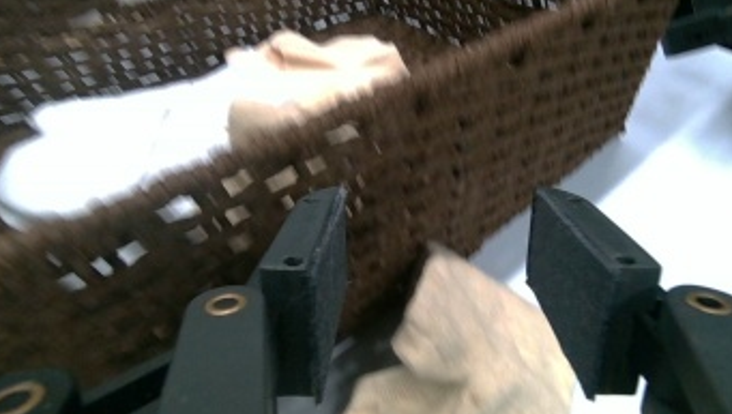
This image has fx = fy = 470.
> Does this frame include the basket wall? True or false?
true
